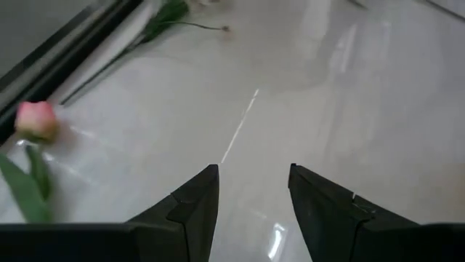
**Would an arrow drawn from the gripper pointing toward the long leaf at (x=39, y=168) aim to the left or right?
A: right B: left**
B: left

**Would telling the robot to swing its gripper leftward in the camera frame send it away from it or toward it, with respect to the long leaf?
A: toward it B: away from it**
A: toward it

